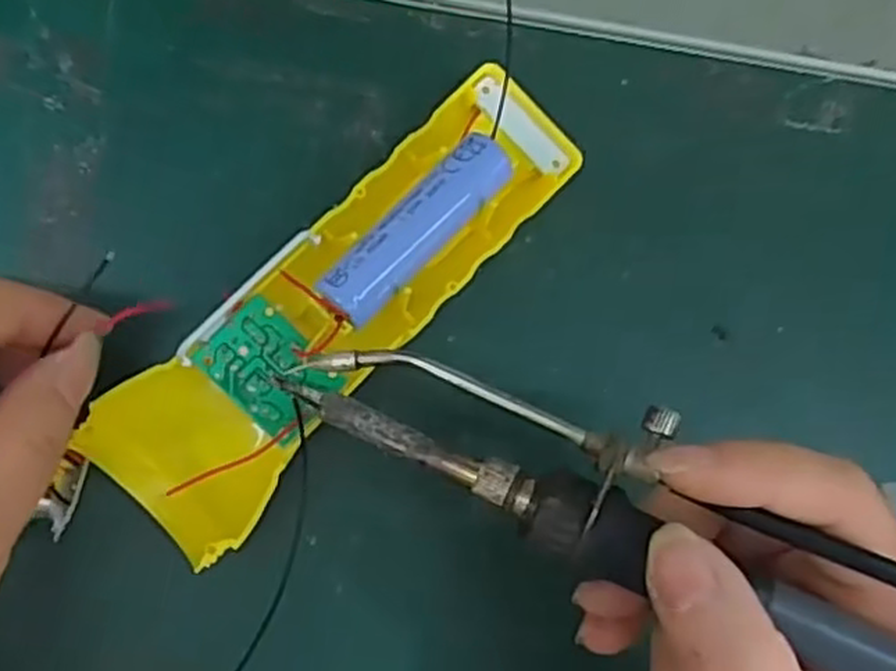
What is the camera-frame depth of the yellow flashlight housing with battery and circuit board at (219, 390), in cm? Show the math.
Edges: (138, 504), (538, 104)
Actual size parallel to the image plane ≈ 16.3 cm
Size in pixels = √((538 − 138)² + (504 − 104)²) = 566 px
Focal length ≈ 860 px
Distance = focal length × actual size / size in pixels = 860 × 16.3 / 566 = 24.8 cm
